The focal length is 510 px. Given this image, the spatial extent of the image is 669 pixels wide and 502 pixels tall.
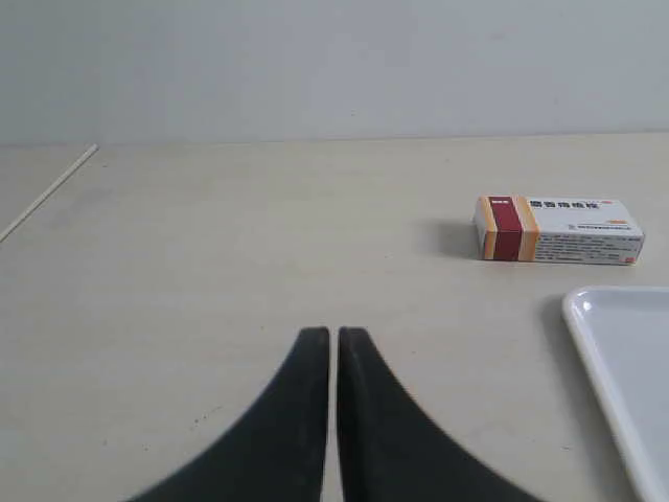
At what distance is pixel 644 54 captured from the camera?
1.942 feet

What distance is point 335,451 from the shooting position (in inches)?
11.64

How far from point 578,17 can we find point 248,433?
630 millimetres

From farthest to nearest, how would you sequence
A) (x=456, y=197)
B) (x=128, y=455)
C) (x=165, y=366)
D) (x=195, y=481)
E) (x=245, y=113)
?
(x=245, y=113)
(x=456, y=197)
(x=165, y=366)
(x=128, y=455)
(x=195, y=481)

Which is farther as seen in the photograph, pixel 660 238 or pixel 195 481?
pixel 660 238

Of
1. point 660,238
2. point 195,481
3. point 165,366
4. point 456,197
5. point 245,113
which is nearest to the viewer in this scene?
point 195,481

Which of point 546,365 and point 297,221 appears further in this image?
point 297,221

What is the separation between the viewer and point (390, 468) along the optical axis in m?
0.065

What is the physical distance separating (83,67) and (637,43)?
65.4cm

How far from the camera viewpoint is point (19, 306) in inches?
16.86

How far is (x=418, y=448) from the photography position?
0.232 feet

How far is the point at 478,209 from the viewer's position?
1.551 ft

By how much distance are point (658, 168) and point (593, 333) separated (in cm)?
29.4

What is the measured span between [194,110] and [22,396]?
0.418m

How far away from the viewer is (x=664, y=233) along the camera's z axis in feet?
1.517

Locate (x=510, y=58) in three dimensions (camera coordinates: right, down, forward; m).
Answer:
(0.207, -0.198, 0.604)

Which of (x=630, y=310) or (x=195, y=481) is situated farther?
(x=630, y=310)

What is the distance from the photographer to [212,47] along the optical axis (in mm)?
618

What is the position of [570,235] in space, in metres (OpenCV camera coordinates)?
(0.192, 0.006, 0.420)

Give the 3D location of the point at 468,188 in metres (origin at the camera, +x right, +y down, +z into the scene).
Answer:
(0.146, -0.042, 0.552)

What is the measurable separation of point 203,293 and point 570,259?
307mm

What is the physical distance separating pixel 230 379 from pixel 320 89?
40.4 centimetres

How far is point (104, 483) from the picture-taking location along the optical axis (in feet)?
0.954
